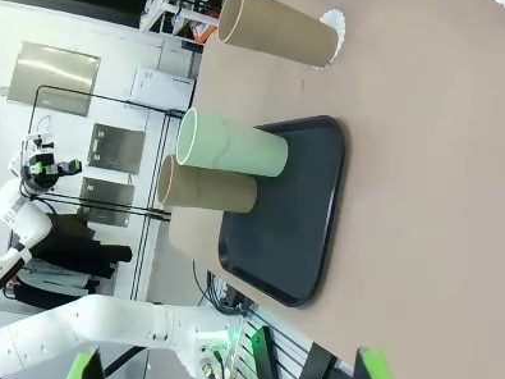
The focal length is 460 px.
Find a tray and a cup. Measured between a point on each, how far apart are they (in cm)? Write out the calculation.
Tray: pixel (274, 246), depth ≈ 70.3 cm
Cup: pixel (211, 141), depth ≈ 64.3 cm
Offset in the image plane ≈ 18.0 cm
Depth offset = 70.3 - 64.3 = 6.0 cm
Straight-line distance = √(offset in the image plane² + depth offset²) = √(18.0² + 6.0²) = 19.0 cm
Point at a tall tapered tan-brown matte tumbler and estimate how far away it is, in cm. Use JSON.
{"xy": [255, 22], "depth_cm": 54.8}
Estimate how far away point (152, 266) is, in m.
4.76
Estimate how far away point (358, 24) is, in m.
0.56
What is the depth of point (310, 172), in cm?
63.3
